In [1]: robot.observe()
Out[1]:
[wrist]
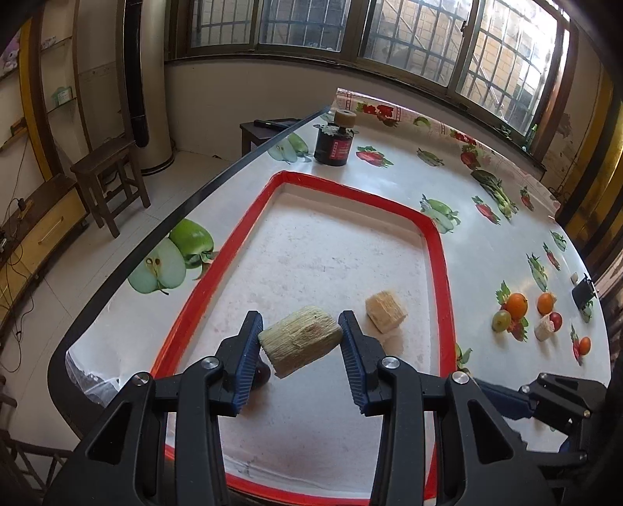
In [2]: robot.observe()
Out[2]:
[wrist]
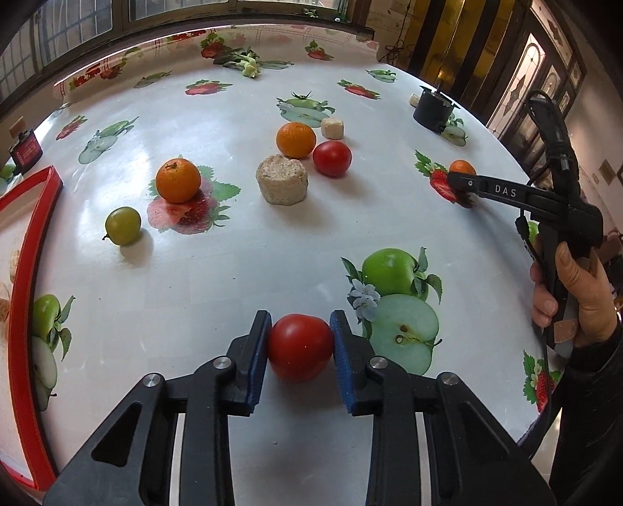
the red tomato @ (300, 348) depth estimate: 3.9 inches
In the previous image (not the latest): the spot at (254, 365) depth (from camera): 3.7 inches
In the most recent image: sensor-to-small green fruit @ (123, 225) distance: 5.0 inches
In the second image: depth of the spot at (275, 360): 4.0 inches
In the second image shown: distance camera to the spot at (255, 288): 5.5 inches
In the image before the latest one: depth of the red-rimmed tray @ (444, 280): 8.3 inches
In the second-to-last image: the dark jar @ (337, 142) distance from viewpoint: 13.6 inches
